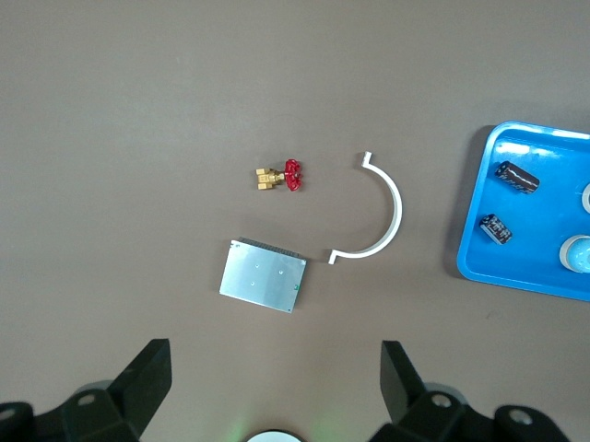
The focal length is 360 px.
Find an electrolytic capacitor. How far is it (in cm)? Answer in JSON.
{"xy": [509, 172], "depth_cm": 57.0}
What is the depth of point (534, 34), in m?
0.560
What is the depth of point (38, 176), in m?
0.634
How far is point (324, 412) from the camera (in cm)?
68.3
